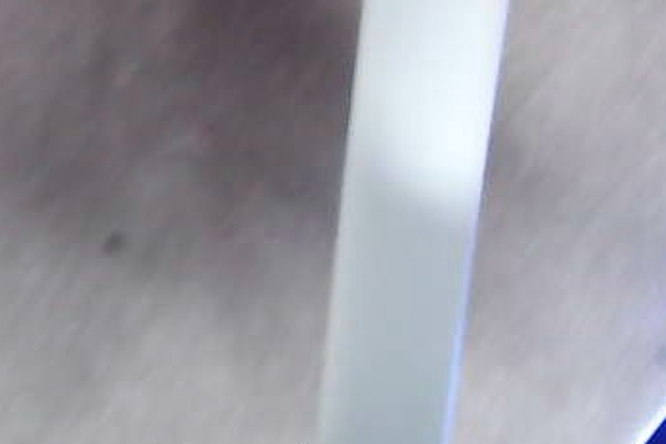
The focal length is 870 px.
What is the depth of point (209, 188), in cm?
24.2
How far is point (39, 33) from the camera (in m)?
0.245
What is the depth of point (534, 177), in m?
0.226
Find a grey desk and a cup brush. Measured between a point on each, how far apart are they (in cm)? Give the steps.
Grey desk: at (14, 244), depth: about 25.5 cm
Cup brush: at (414, 226), depth: about 10.9 cm
Offset across the image: about 11.0 cm
Depth offset = 25.5 - 10.9 = 14.6 cm
Straight-line distance = sqrt(offset across the image^2 + depth offset^2) = sqrt(11.0^2 + 14.6^2) = 18.3 cm
